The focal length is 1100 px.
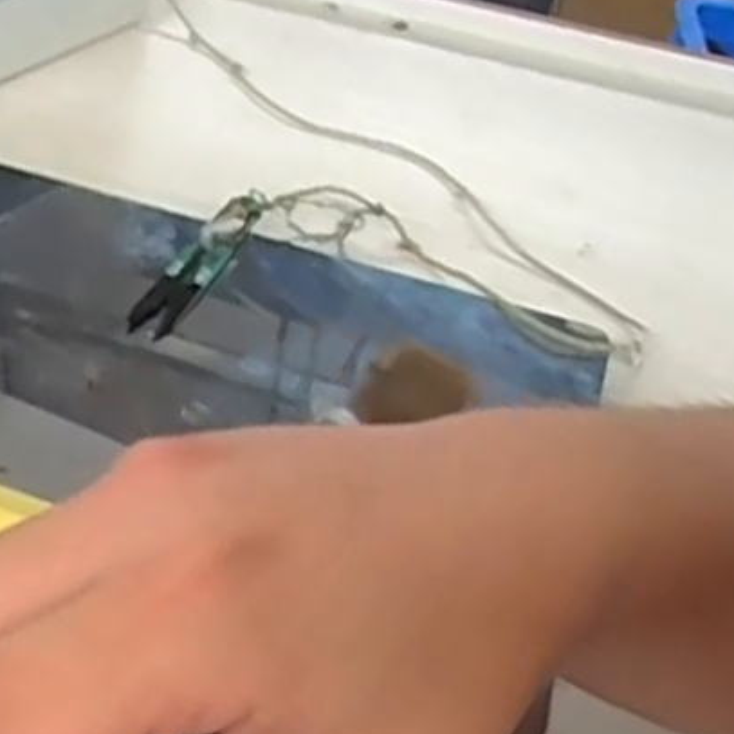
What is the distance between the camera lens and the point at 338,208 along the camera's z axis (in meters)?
0.598

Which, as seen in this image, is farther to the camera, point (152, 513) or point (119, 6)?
point (119, 6)

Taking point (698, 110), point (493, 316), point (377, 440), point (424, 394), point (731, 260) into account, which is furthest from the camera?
point (698, 110)

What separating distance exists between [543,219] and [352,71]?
17.8cm

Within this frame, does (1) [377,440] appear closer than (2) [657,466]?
Yes

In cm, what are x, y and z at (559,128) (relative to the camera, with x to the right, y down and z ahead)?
(12.4, -15.3, 70.0)

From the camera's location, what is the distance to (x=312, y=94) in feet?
2.259

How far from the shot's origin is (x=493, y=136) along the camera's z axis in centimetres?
68.3

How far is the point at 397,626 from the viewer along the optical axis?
19.9cm

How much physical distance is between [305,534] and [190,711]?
0.034 meters

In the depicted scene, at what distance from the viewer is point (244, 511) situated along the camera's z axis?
0.196m

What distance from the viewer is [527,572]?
0.227 m

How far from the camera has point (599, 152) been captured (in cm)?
68.4

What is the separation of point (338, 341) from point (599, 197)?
21.6 cm

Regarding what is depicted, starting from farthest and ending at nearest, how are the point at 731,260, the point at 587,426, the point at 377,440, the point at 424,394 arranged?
1. the point at 731,260
2. the point at 424,394
3. the point at 587,426
4. the point at 377,440

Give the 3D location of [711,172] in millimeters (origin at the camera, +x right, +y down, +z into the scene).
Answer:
(215, -122, 685)

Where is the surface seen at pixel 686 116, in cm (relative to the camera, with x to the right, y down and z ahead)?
(21.1, -16.6, 72.2)

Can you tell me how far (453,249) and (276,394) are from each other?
0.160 metres

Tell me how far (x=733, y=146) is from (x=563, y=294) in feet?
0.687

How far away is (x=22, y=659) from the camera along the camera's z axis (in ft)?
0.570

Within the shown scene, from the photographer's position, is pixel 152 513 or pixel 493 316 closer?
pixel 152 513

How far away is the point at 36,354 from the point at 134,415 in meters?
0.060

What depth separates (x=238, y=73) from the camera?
70.2 cm
